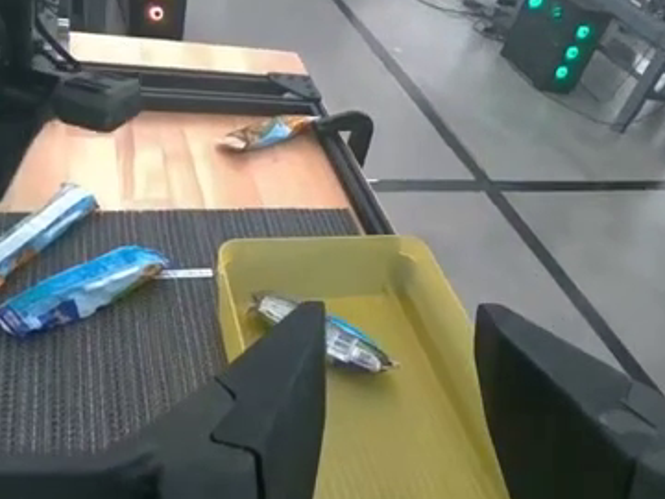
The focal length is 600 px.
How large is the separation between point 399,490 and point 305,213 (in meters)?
0.305

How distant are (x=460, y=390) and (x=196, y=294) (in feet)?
0.768

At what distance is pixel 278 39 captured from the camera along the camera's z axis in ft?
10.046

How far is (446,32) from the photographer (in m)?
3.769

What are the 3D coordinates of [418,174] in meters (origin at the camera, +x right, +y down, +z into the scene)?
(0.346, -0.300, 2.380)

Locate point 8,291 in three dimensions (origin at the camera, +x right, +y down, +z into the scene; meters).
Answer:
(-0.254, 0.032, 0.472)

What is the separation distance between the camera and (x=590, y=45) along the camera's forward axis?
3.348 m

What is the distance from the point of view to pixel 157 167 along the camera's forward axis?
2.084ft

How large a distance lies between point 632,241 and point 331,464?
231.0cm

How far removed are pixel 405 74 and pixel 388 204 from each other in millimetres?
1201

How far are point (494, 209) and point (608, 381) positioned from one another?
2334 mm

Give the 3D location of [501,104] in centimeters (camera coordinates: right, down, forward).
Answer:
(89.5, -76.7, 311.3)

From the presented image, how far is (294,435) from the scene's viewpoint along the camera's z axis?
0.244 ft

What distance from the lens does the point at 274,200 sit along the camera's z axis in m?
0.638

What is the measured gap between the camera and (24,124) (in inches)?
14.09

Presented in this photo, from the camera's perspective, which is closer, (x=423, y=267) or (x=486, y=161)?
(x=423, y=267)

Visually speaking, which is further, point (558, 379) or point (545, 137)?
point (545, 137)

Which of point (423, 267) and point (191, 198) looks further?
point (191, 198)

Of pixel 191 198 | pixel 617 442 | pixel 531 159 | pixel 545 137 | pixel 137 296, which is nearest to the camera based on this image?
pixel 617 442

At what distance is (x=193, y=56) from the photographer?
821 mm

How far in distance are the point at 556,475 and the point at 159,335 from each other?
0.436 m

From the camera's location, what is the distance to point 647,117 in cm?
347.8

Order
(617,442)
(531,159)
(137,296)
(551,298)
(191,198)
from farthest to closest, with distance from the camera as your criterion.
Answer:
(531,159) > (551,298) > (191,198) > (137,296) > (617,442)
